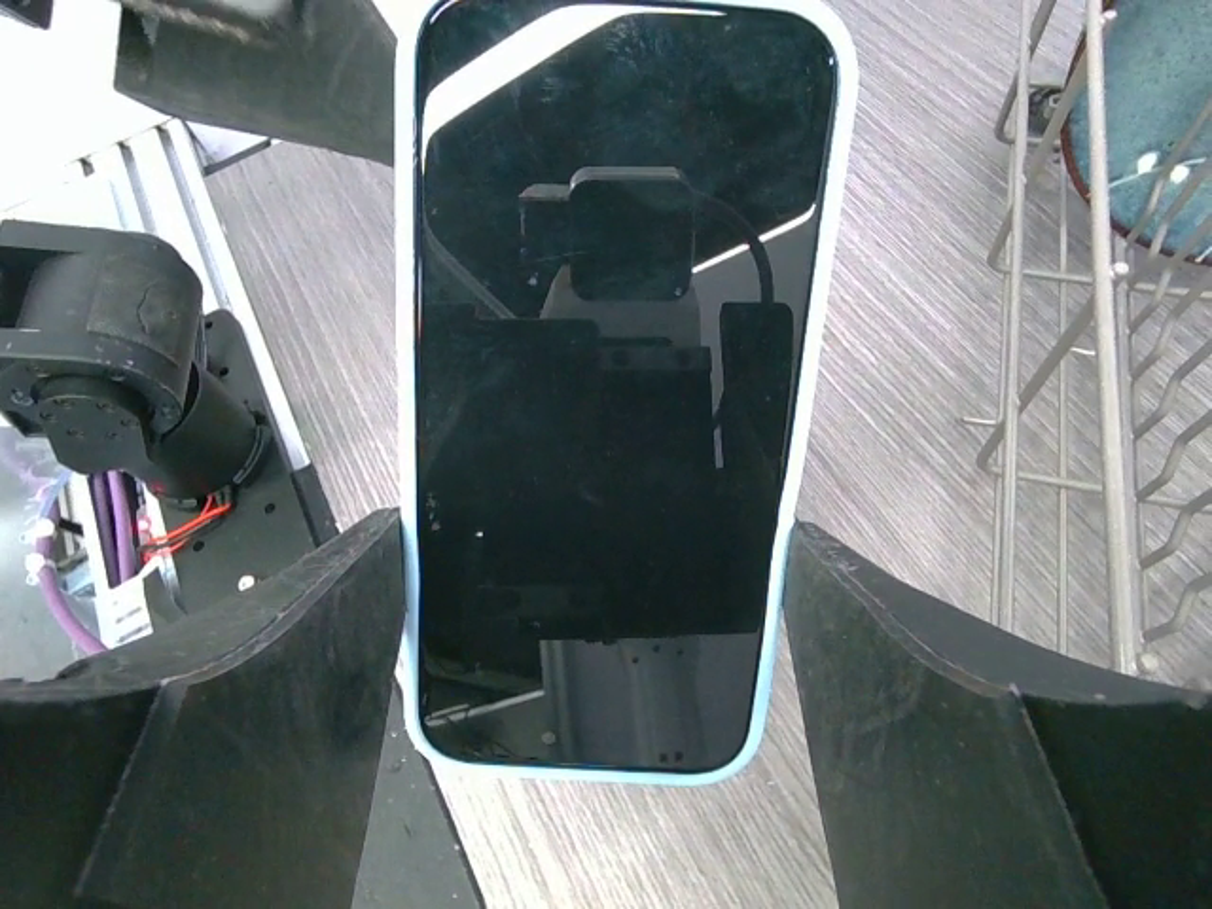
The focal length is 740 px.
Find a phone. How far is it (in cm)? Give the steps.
Position in the image: (620, 199)
Endpoints: (402, 392), (813, 392)
Size in pixels = 813 − 402 = 411 px
Actual size ≈ 7.4 cm
Distance from the camera = focal length × actual size / size in pixels = 740 × 7.4 / 411 = 13.3 cm
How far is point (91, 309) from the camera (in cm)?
28.3
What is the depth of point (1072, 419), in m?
0.356
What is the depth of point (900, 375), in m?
0.379
